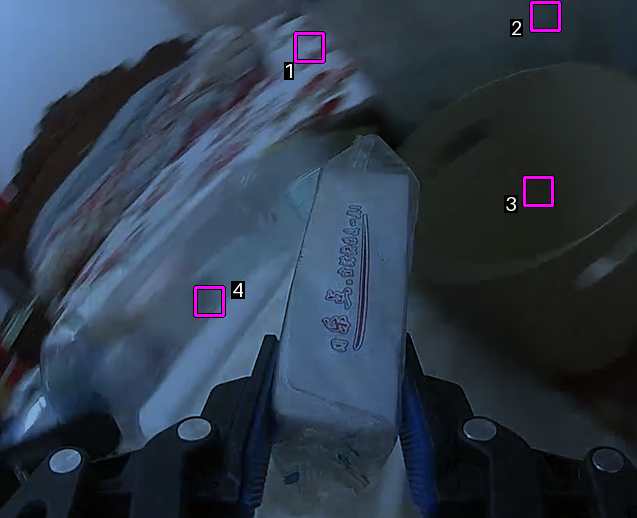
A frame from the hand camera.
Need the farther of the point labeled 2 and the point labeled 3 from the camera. The point labeled 3.
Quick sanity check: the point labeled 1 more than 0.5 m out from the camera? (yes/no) Yes.
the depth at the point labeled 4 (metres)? 0.377 m.
